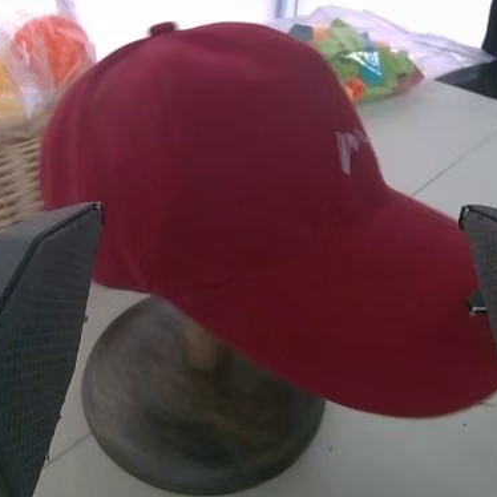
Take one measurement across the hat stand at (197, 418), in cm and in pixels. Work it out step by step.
Real span ≈ 13.1 cm
Opposite edges: (91, 352), (282, 472)
Apparent span = sqrt((282 - 91)^2 + (472 - 352)^2) = 226 px
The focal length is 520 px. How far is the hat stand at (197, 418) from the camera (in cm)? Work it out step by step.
Distance from the camera = focal length * real span / apparent span = 520 * 13.1 / 226 = 30.1 cm
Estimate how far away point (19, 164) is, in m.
0.394
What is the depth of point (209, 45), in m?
0.218
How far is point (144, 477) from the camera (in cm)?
26.3
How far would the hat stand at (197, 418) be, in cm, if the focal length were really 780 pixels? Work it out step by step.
Distance from the camera = focal length * real span / apparent span = 780 * 13.1 / 226 = 45.2 cm
